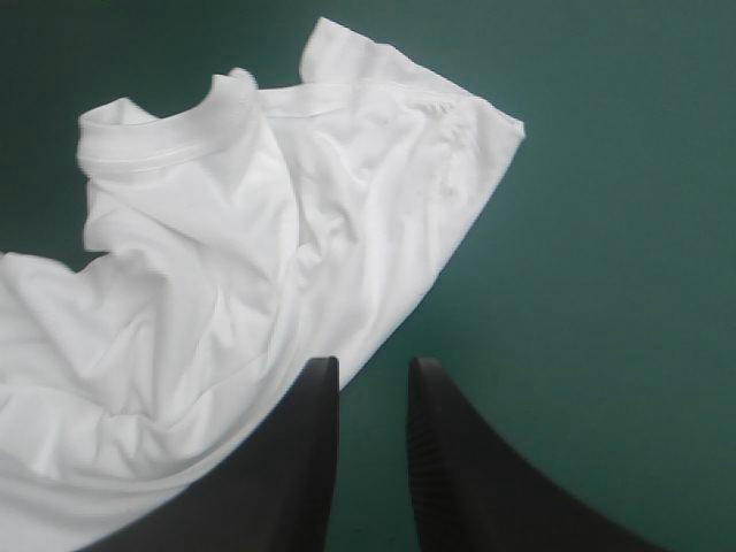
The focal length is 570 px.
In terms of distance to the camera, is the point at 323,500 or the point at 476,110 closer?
the point at 323,500

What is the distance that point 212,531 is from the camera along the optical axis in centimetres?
6.2

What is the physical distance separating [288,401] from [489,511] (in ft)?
0.135

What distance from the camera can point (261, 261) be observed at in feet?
1.078

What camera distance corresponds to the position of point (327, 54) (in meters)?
0.348

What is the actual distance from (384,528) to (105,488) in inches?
6.26

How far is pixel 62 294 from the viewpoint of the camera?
33.6cm

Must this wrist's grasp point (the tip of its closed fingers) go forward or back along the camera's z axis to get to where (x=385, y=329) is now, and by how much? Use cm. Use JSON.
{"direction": "forward", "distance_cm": 20.0}

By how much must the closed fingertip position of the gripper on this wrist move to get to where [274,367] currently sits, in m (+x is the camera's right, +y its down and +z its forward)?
(-0.052, 0.033, 0.194)

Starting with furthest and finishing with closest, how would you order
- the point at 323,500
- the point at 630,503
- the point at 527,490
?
the point at 630,503 → the point at 323,500 → the point at 527,490

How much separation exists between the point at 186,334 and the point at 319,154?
0.129 m

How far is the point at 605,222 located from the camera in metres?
0.324

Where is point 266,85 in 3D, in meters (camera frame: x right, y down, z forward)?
(-0.061, -0.100, 0.349)

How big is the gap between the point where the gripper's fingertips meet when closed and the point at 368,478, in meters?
0.221

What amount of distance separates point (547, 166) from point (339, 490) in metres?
0.220

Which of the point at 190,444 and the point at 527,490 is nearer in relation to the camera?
the point at 527,490

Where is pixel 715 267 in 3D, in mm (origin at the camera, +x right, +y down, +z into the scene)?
(193, 10, 317)

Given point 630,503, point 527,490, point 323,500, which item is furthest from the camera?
point 630,503

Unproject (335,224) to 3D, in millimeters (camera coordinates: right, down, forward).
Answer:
(-18, -14, 330)

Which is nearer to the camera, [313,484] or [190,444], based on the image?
[313,484]

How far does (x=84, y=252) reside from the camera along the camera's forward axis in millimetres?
345

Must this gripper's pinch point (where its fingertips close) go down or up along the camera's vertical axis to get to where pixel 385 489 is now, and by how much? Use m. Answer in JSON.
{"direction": "down", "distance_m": 0.102}

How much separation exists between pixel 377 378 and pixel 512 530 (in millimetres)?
266

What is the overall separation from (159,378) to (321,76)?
20.1 centimetres

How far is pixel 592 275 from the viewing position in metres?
0.322

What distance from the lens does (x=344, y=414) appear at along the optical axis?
1.066 ft

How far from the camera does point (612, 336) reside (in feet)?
1.040
